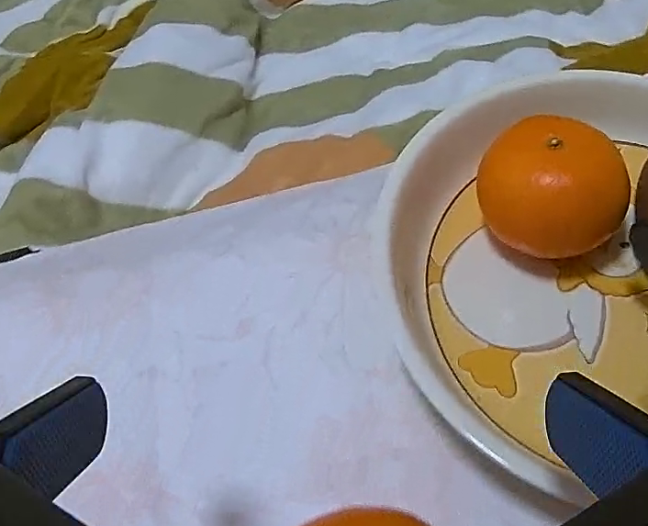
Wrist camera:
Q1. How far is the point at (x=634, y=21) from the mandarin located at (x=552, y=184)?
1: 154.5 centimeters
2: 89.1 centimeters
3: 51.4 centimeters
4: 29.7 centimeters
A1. 3

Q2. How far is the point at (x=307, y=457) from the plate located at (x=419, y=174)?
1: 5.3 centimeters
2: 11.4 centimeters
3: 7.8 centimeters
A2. 2

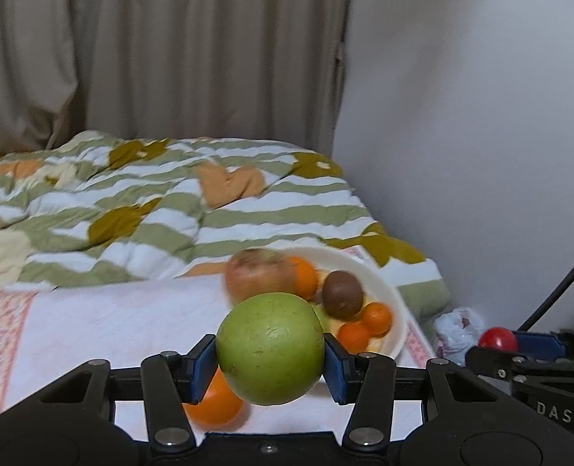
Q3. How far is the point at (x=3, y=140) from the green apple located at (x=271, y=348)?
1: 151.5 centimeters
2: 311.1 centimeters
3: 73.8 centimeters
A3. 1

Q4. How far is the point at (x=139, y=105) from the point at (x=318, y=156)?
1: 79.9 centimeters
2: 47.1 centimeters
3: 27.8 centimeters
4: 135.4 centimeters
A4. 1

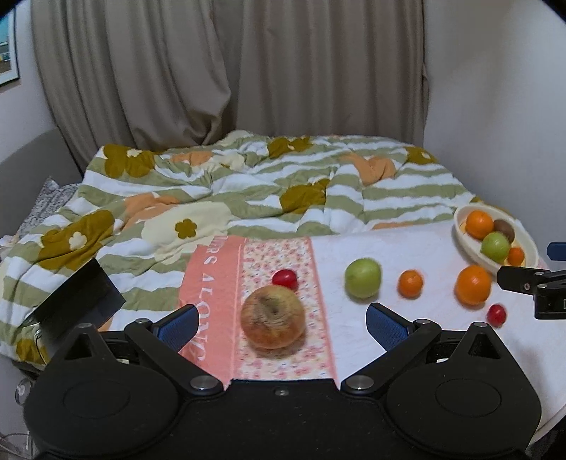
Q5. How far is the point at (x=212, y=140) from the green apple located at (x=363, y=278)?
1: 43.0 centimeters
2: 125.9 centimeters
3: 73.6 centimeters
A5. 2

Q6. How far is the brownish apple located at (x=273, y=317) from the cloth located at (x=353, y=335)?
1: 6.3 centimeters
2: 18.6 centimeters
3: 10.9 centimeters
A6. 3

